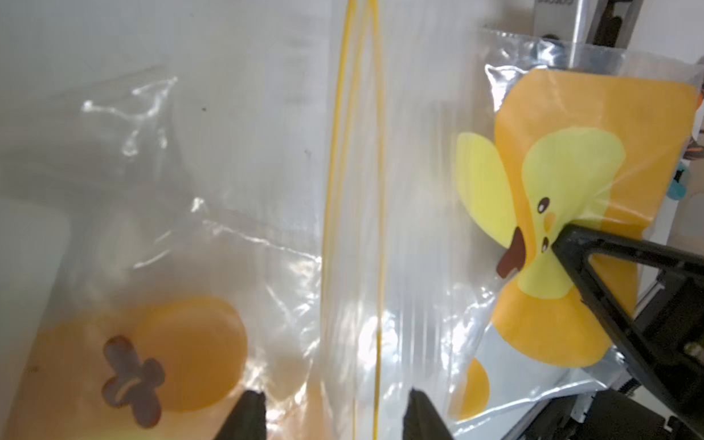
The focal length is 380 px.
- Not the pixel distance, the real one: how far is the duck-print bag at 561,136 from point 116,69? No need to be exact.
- 16 cm
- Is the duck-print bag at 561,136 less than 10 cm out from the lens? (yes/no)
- no
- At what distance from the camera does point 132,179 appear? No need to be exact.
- 8 cm
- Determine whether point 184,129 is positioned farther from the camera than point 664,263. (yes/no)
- no
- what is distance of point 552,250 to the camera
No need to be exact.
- 19 cm
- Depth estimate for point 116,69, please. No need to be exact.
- 7 cm
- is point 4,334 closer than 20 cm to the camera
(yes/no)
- yes
